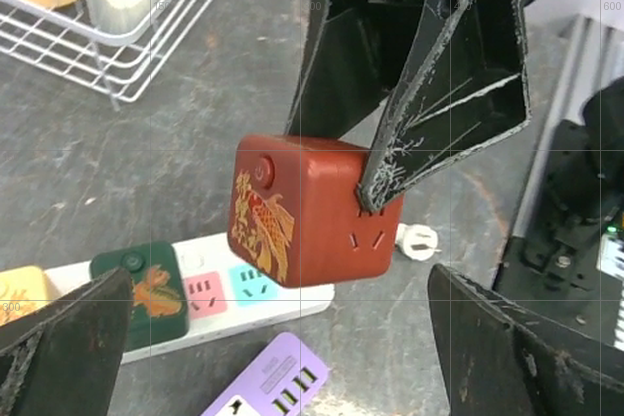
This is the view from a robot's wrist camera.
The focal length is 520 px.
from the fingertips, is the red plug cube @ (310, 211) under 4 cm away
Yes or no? No
